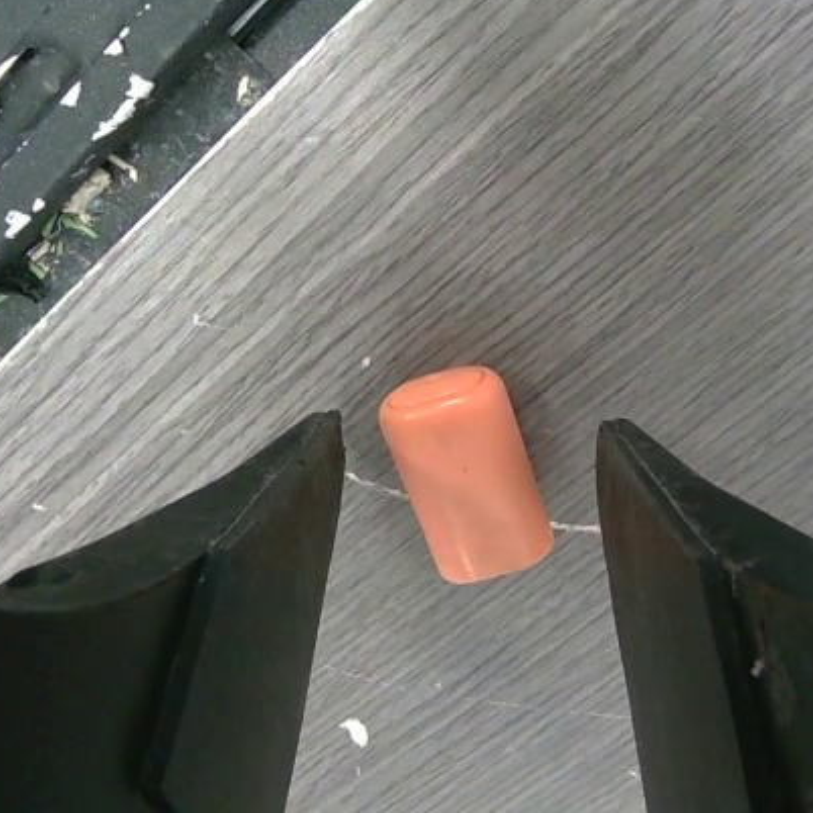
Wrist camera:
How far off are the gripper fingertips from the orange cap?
1.0 centimeters.

